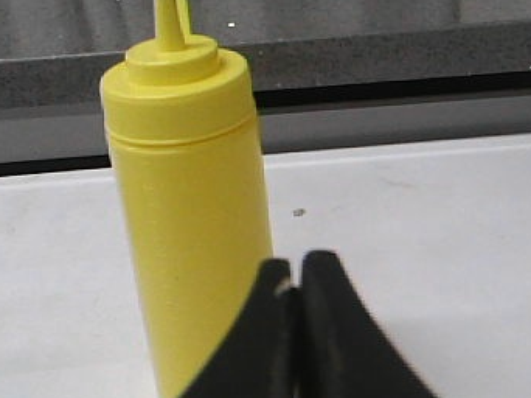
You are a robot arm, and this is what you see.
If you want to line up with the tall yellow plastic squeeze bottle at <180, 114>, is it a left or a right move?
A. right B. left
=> B.
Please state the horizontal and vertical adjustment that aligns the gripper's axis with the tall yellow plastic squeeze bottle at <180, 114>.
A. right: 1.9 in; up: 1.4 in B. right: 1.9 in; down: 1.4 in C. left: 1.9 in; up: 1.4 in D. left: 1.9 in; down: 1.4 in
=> D.
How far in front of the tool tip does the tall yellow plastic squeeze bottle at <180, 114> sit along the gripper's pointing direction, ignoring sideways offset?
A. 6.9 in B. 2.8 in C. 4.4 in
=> A.
